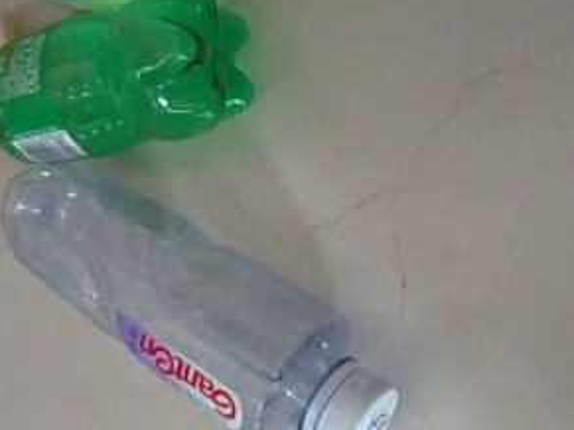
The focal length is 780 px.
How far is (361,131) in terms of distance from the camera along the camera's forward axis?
304mm

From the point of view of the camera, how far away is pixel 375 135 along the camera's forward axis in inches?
11.88

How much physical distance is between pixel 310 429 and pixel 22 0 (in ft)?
0.91

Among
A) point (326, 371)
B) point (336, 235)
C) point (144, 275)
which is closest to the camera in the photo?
point (326, 371)

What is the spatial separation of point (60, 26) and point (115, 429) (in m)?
0.18

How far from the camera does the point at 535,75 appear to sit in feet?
0.91

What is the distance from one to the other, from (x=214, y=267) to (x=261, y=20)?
11.3cm

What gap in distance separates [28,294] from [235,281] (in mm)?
148

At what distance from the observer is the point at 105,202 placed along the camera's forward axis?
0.31 m

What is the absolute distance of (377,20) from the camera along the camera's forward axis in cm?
30.7

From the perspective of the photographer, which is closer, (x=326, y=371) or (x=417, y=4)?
(x=326, y=371)

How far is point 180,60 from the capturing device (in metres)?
0.29

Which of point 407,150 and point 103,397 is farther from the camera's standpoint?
point 103,397

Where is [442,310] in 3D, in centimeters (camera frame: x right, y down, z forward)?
(5.5, 3.4, 28.2)

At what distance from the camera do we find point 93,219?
0.30 metres

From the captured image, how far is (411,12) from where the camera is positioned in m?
0.30

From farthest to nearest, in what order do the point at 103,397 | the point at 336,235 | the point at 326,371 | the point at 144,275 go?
the point at 103,397 > the point at 336,235 > the point at 144,275 > the point at 326,371

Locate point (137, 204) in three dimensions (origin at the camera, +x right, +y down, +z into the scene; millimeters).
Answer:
(-61, -4, 311)

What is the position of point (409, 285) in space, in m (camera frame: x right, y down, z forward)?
(0.044, 0.026, 0.289)

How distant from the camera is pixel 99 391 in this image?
0.35 meters

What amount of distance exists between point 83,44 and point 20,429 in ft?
0.63

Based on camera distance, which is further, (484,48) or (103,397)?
(103,397)

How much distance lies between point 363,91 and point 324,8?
4.0cm
